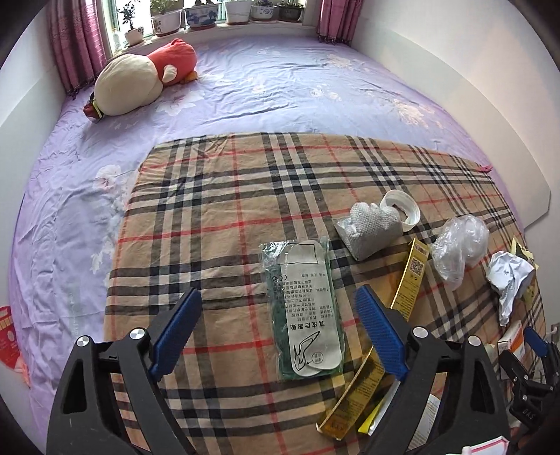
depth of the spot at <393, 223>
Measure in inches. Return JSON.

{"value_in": 6}

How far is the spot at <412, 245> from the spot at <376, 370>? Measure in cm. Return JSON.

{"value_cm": 10}

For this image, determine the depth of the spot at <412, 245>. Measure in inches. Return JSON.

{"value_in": 6}

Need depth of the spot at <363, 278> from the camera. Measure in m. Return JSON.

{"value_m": 0.14}

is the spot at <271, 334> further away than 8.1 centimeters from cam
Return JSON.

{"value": true}

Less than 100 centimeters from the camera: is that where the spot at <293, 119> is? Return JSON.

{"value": true}

